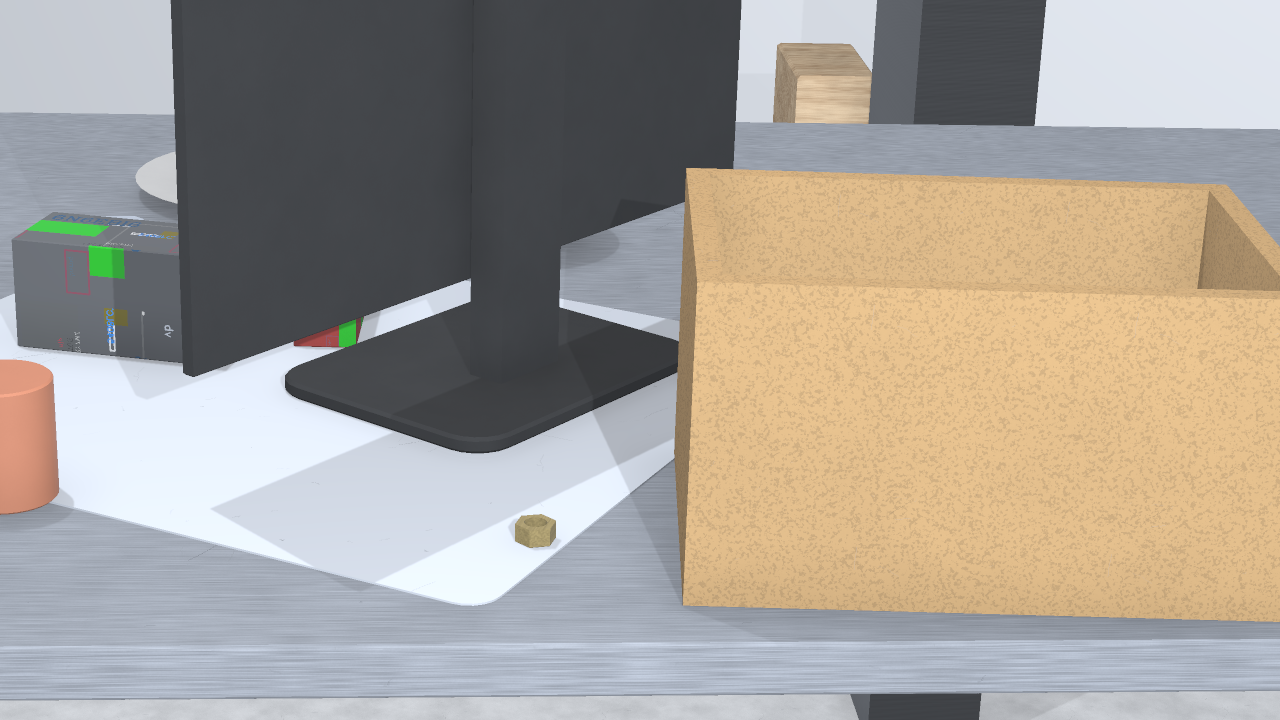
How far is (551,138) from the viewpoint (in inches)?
56.56

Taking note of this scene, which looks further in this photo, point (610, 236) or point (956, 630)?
point (610, 236)

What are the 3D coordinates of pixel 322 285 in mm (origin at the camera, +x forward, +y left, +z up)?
(1342, 177, 42)

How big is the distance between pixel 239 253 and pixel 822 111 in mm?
1621

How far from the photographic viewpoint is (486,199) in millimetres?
1422

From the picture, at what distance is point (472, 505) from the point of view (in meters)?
1.307

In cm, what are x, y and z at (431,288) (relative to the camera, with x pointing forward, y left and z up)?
(142.1, 12.3, 4.2)

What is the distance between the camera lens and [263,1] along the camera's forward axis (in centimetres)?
125.3

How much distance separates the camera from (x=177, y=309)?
1.484 metres

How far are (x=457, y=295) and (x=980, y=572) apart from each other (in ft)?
1.809

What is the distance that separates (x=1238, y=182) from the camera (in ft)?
6.494

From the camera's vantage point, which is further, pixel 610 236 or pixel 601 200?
pixel 610 236

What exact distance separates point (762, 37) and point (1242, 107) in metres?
0.840

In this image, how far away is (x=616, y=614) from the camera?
1190mm

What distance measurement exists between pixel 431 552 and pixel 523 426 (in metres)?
0.161

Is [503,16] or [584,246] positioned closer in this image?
[503,16]

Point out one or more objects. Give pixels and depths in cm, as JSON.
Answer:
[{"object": "nut", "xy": [535, 530], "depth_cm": 125.5}]

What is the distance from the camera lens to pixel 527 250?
1.443m
